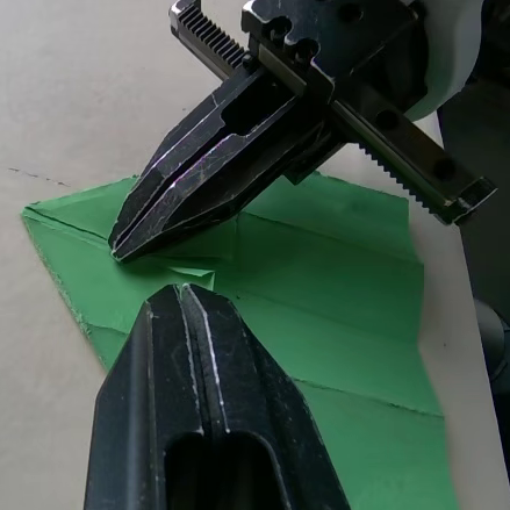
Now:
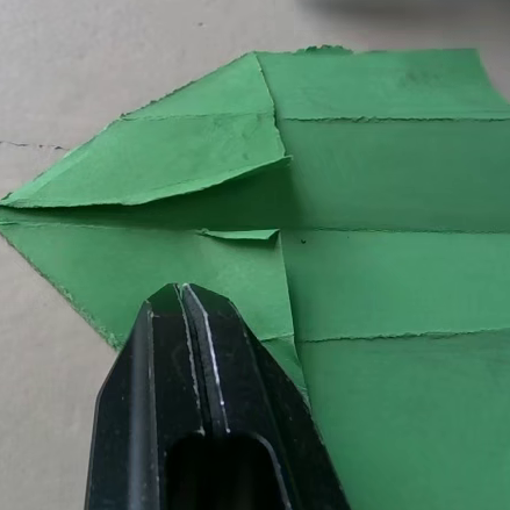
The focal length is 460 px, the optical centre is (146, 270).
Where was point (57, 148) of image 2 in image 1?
[60, 183]
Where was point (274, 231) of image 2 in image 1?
[212, 273]
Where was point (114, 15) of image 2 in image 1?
[118, 89]
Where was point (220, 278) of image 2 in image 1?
hidden
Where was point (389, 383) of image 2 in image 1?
hidden
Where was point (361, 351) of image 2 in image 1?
hidden
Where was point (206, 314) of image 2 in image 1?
on the gripper
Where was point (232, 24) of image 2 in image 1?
hidden
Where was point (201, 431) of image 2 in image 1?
on the gripper
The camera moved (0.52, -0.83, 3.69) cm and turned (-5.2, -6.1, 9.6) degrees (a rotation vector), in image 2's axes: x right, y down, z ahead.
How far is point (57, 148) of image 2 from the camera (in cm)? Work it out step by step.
Match in image 1: (60, 183)
Lens distortion: small
With the camera's turn undone = (60, 183) rotated by (5.2, 6.1, -9.6) degrees = (92, 152)
Parallax in x = 92 - 57 = 35 px
Pixels from centre = 92 - 146 = -54 px
Depth = (focal length * move right - pixels from centre * move ahead) / parallax = (460 * 0.52 - (-54) * 3.69) / 35 = (239.2 - (-199.26)) / 35 = 438.46 / 35 = 12.5 cm
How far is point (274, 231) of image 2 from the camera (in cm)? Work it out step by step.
Match in image 1: (212, 273)
Lens distortion: small
With the camera's turn undone = (212, 273) rotated by (5.2, 6.1, -9.6) degrees = (259, 215)
Parallax in y = 215 - 231 = -16 px
Pixels from centre = 215 - 270 = -55 px
Depth = (focal length * move down - pixels from centre * move ahead) / parallax = (460 * (-0.83) - (-55) * 3.69) / (-16) = (-381.8 - (-202.95)) / (-16) = -178.85 / (-16) = 11.2 cm
